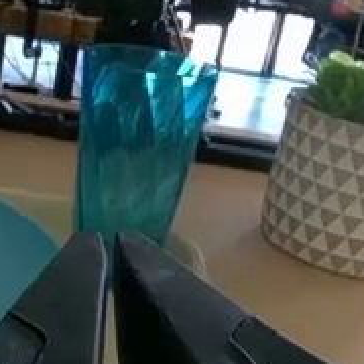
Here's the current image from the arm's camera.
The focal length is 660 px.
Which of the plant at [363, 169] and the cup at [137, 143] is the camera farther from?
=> the plant
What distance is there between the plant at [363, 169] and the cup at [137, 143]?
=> 0.215m
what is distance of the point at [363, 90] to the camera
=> 0.589m
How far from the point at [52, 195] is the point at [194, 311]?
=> 0.501m
